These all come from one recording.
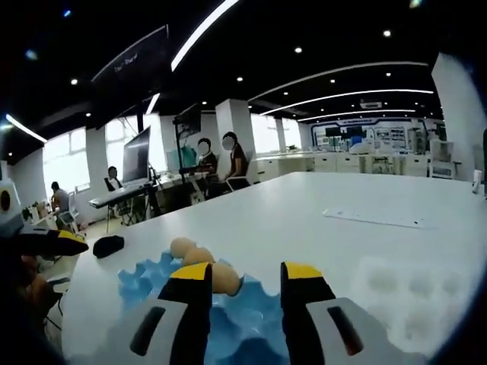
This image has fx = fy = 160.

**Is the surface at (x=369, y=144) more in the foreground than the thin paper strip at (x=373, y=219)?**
No

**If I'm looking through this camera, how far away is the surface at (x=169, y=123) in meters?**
4.03 metres

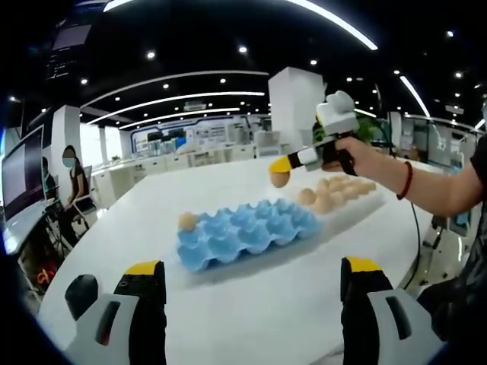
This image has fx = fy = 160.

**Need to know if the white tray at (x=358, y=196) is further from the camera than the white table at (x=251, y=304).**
Yes

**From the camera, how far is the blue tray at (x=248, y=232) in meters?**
0.25 metres

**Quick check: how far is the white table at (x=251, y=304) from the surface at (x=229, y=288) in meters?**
0.04 metres

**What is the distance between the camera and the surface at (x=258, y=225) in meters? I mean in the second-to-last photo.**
0.35 metres

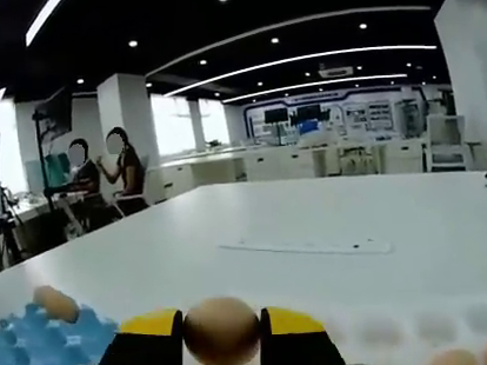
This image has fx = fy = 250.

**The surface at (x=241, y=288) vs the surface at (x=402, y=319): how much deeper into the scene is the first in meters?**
0.14 metres

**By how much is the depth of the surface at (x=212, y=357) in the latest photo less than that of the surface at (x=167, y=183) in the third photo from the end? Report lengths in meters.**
1.73 metres

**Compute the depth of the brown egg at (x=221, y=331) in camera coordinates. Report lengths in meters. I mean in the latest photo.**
0.09 metres

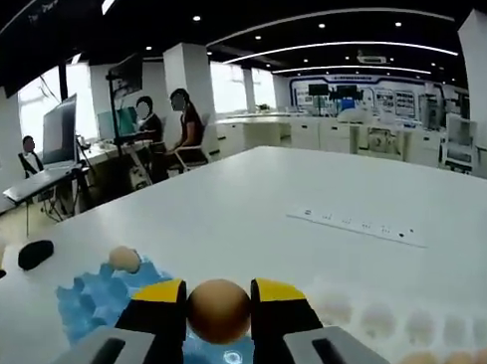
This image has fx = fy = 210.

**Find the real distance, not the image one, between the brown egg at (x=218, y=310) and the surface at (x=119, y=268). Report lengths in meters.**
0.20 metres

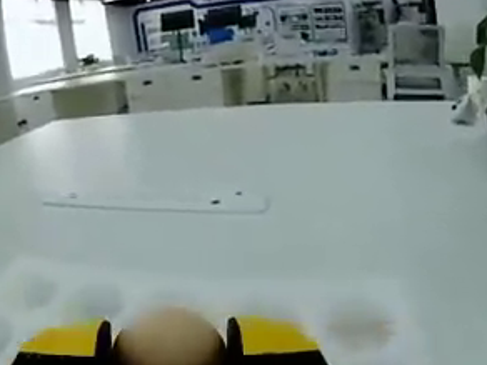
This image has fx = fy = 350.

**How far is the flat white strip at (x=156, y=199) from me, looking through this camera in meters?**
0.42 metres

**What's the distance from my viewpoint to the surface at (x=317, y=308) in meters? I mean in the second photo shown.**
0.13 metres

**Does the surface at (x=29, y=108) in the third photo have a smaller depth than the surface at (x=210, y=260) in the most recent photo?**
No

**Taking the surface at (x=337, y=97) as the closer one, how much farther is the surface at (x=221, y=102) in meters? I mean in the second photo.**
5.18 metres

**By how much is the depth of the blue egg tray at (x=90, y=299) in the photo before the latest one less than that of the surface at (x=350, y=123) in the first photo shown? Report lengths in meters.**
5.01 metres

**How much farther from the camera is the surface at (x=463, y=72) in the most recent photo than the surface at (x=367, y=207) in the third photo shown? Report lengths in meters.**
1.87 metres

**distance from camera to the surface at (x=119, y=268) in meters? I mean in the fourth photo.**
0.22 metres

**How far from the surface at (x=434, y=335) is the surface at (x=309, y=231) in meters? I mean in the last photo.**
0.17 metres

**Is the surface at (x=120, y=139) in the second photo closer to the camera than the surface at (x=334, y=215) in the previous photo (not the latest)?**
No

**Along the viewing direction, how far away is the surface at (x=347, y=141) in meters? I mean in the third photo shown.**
2.67 metres

